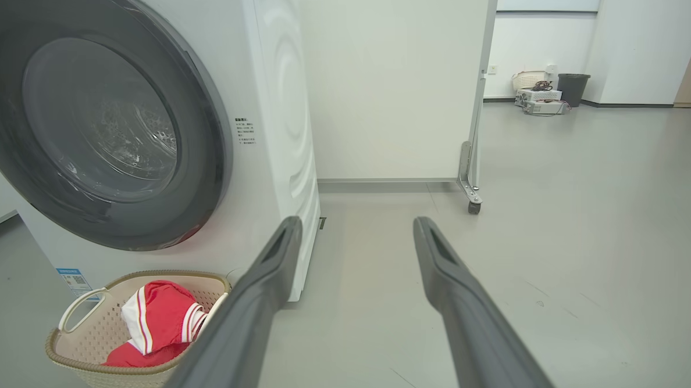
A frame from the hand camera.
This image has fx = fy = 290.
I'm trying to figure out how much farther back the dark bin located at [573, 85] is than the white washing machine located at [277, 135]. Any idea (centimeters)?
205.5 cm

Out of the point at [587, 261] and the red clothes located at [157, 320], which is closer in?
the red clothes located at [157, 320]

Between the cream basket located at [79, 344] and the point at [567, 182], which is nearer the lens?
the cream basket located at [79, 344]

